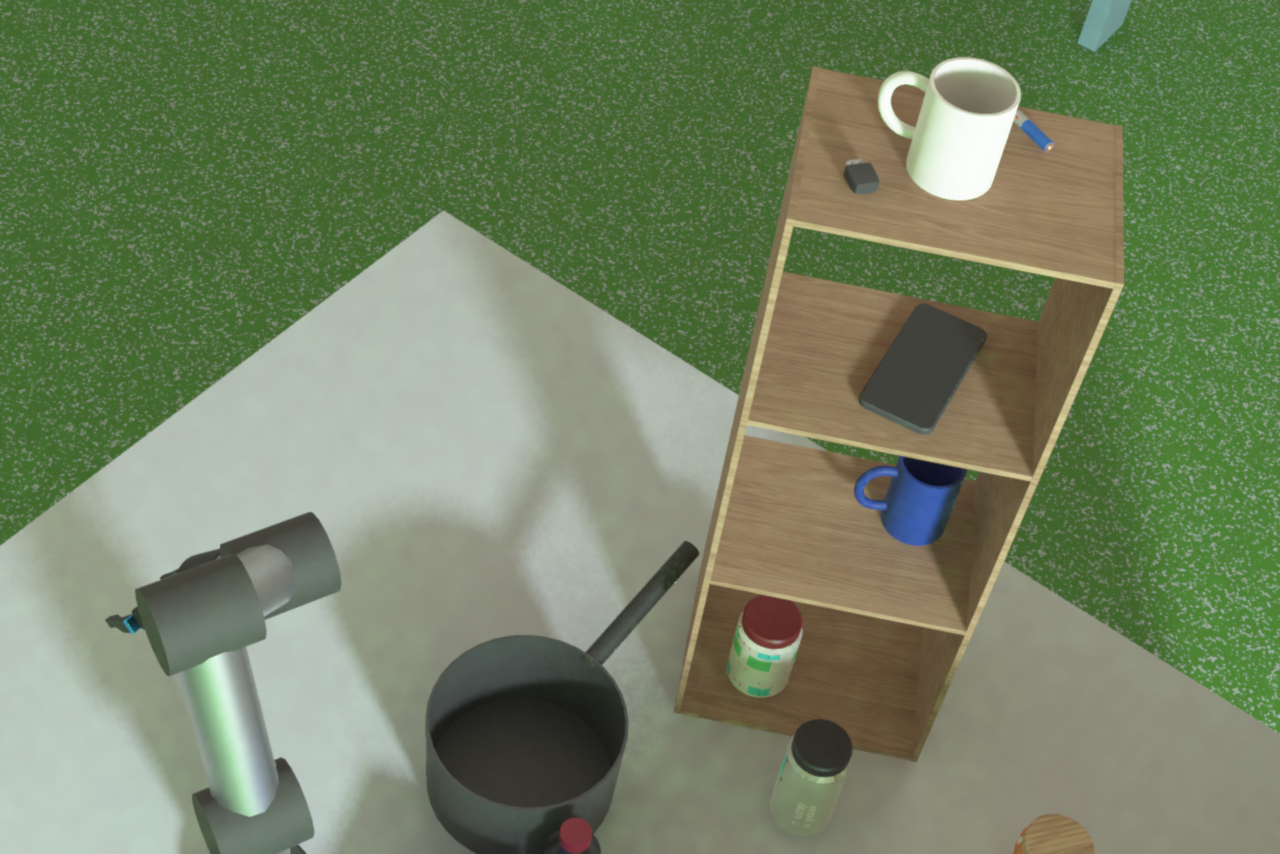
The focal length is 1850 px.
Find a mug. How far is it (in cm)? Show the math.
Pixel: (951, 134)
Opposite edges: (919, 185), (962, 57)
Apparent span = sqrt((962 - 919)**2 + (185 - 57)**2) = 135 px
True span ~ 10.4 cm
Distance = focal length * true span / apparent span = 1850 * 10.4 / 135 = 142.5 cm
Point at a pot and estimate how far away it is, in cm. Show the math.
Pixel: (532, 731)
Opposite edges: (461, 654), (627, 713)
Apparent span = sqrt((627 - 461)**2 + (713 - 654)**2) = 176 px
True span ~ 17.8 cm
Distance = focal length * true span / apparent span = 1850 * 17.8 / 176 = 187.1 cm
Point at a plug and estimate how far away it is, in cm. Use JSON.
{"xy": [861, 176], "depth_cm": 145.1}
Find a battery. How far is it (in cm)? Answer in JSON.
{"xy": [1033, 131], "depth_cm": 151.7}
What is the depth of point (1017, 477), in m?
1.607
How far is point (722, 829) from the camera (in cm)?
189.1
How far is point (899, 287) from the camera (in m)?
3.404
